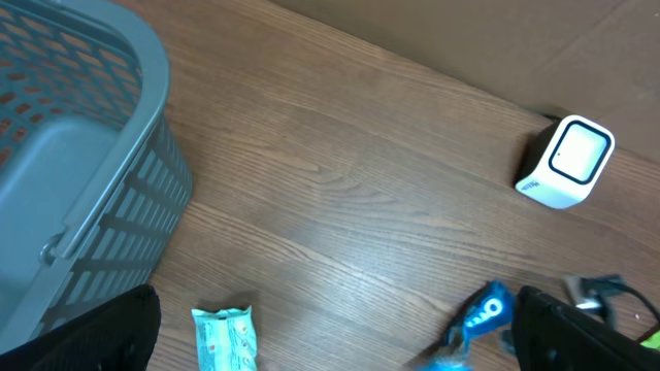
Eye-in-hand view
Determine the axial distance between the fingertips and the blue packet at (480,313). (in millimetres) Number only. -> 267
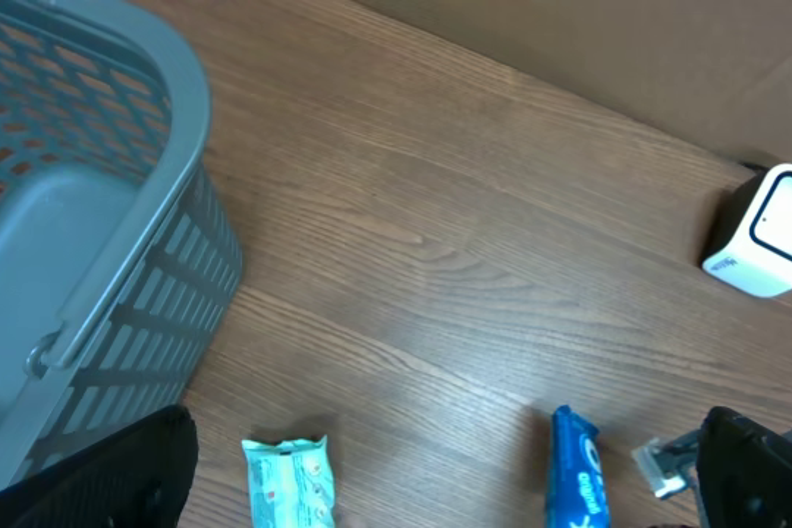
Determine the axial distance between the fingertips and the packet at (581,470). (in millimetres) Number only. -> 208
